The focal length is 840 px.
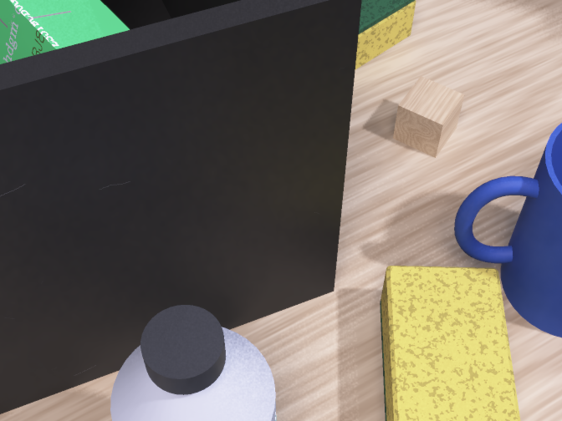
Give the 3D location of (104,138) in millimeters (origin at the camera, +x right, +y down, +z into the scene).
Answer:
(-68, -28, 325)

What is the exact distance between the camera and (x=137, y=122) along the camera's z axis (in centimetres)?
32.6

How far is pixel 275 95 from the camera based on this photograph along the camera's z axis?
34.5 cm

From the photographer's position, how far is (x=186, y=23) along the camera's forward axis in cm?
30.9

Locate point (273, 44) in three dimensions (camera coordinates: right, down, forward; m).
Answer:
(-0.003, -0.064, 0.323)

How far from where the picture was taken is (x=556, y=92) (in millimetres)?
595

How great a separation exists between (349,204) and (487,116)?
0.412 feet

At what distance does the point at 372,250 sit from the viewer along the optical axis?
51.4cm

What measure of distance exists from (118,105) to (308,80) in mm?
80

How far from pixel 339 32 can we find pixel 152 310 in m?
0.18

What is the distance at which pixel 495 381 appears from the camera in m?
0.42

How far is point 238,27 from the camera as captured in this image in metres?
0.31

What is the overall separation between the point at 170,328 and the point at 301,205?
0.13m

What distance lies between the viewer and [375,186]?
1.783 feet

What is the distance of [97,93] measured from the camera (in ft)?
1.00

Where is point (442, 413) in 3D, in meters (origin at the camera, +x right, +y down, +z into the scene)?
(0.079, 0.099, 0.408)

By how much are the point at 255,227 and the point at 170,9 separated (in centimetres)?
27.8
